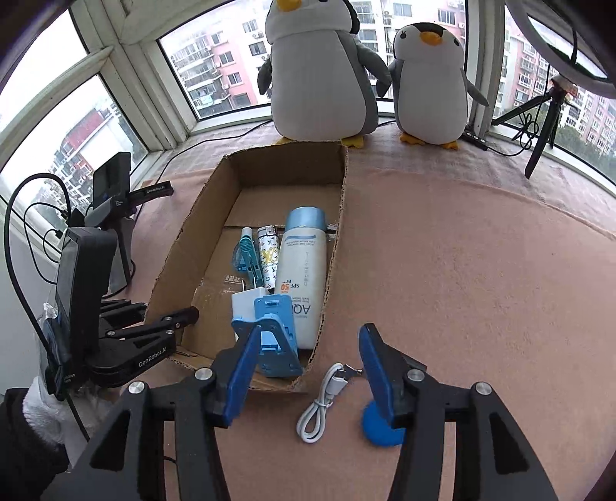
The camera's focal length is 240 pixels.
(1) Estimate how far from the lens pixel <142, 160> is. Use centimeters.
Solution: 47.8 centimeters
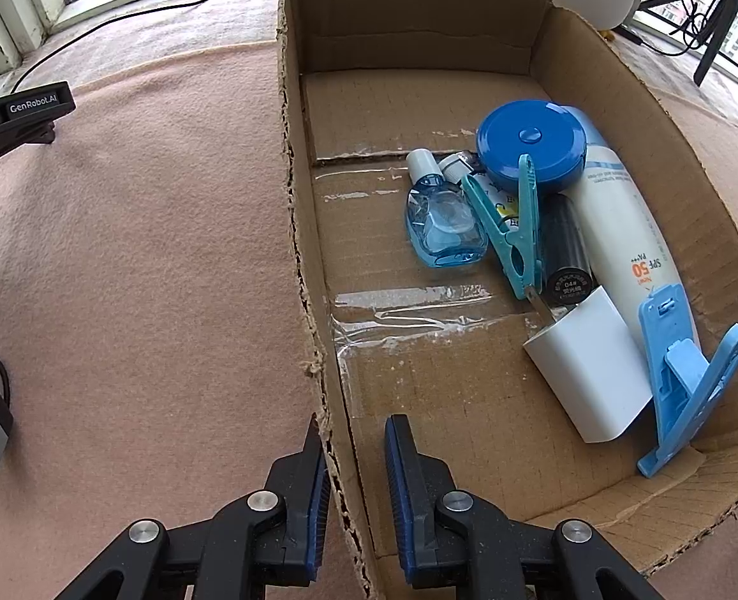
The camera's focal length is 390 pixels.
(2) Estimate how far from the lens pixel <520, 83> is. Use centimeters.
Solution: 21.6 centimeters
